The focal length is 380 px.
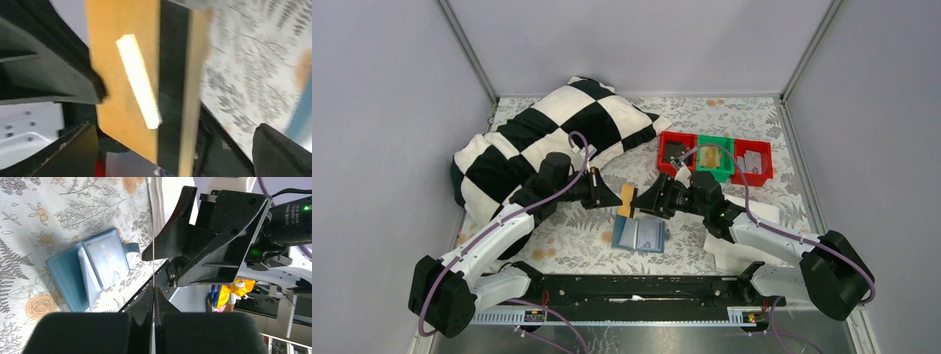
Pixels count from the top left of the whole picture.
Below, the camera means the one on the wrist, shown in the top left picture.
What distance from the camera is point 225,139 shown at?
415mm

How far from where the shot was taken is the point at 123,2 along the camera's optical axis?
13.6 centimetres

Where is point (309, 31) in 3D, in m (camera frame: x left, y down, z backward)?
(-0.120, -0.044, -0.291)

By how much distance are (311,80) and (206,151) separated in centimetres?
21.5

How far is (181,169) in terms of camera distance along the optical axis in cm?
16.6

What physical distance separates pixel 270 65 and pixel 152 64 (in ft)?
0.727

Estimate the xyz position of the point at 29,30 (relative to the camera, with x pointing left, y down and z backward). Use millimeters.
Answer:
(55, -25, -170)

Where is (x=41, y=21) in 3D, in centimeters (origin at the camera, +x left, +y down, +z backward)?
(5.2, -3.0, -17.6)

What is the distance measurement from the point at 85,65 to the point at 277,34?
8.35 inches

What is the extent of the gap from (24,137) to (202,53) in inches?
14.61

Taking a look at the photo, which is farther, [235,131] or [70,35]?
[235,131]

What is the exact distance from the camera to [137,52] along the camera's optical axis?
0.144 meters

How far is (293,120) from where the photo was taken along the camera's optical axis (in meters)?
0.277

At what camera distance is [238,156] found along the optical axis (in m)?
0.393

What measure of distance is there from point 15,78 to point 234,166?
0.270m

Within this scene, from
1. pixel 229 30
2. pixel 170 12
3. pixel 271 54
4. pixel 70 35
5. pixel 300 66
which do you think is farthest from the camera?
pixel 229 30

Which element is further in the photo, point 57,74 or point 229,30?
point 229,30

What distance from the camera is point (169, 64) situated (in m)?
0.138

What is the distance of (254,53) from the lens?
36.0 cm

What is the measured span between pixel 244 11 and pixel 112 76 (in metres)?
0.245

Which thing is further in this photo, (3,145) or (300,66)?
(3,145)

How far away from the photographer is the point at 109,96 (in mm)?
170

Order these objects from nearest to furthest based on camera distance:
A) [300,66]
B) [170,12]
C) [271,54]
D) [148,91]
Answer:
[170,12], [148,91], [300,66], [271,54]
